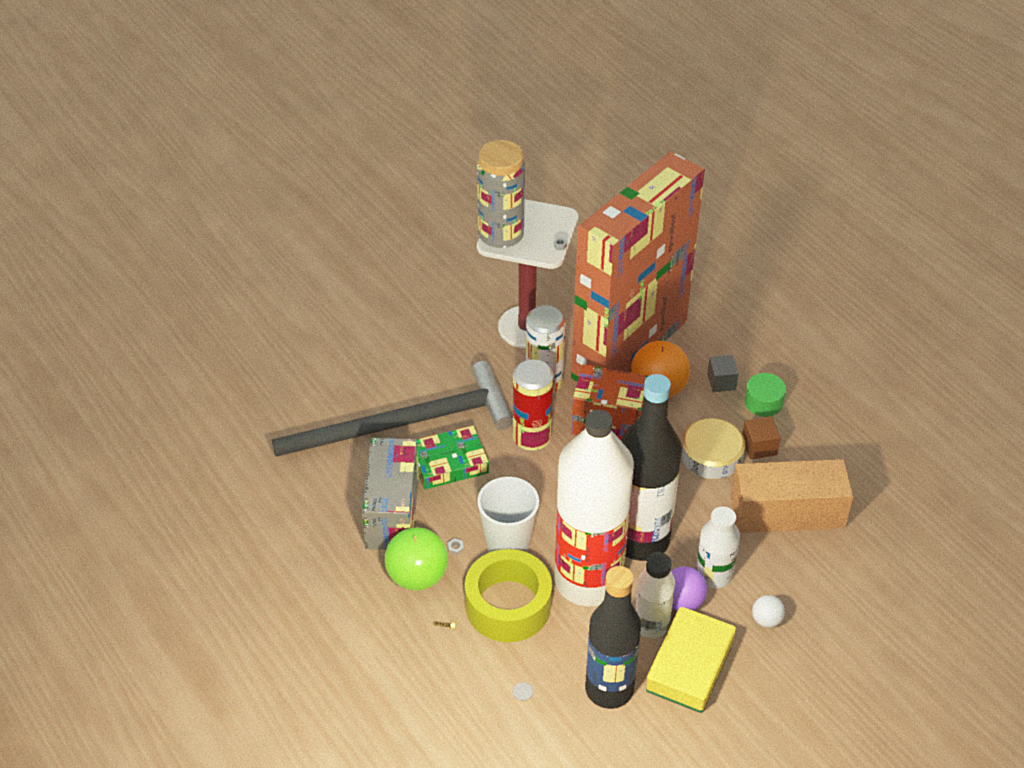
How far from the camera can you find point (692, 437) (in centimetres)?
219.4

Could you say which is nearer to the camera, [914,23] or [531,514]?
[531,514]

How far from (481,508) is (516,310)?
447 mm

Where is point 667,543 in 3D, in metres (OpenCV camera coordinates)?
(0.201, 0.207, 2.100)

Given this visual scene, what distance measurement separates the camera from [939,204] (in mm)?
2563

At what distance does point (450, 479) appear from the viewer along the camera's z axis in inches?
85.71

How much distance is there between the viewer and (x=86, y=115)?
8.870 ft

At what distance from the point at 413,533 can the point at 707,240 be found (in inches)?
29.65

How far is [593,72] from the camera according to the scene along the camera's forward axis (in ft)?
9.142

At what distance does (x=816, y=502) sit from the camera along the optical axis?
2089 mm

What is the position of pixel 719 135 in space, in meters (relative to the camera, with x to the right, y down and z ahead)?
(0.342, -0.410, 2.675)

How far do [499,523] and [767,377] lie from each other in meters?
0.486

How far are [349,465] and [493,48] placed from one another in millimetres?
956

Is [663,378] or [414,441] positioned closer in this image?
[663,378]

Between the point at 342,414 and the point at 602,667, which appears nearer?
the point at 602,667

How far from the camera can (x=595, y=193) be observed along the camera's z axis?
257.7 cm

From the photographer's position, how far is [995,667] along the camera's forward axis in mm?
1994
